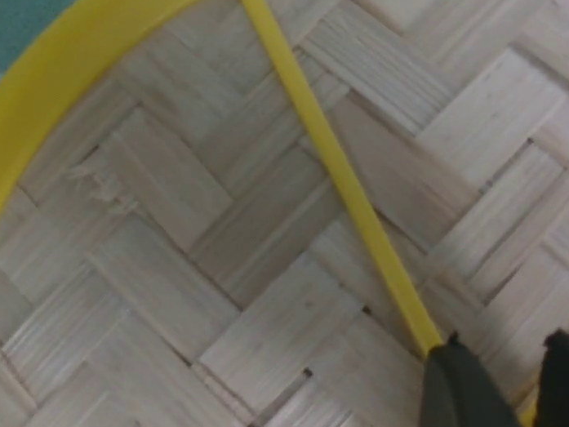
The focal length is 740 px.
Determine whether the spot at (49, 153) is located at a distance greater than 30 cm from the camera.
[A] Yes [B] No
B
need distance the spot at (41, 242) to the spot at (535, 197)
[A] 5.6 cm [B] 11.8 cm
B
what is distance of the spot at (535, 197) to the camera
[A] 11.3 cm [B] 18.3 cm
B
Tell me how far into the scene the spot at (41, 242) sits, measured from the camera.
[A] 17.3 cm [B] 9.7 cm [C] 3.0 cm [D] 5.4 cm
A
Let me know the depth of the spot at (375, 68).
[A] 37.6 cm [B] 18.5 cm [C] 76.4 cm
B
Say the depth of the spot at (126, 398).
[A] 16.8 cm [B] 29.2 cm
A
